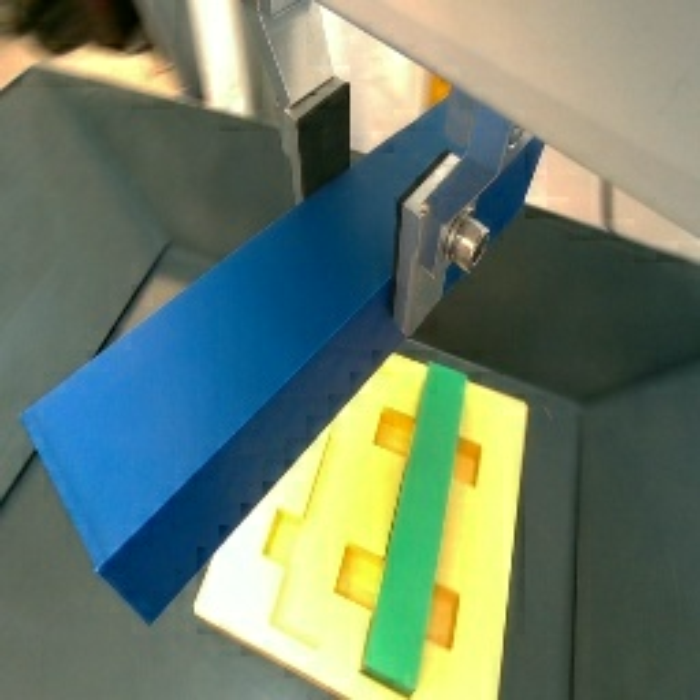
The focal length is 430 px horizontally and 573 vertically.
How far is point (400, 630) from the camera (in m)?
0.298
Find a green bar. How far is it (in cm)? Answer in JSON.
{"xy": [403, 613], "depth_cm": 30.2}
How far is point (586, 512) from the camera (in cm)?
40.4
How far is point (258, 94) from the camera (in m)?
0.508
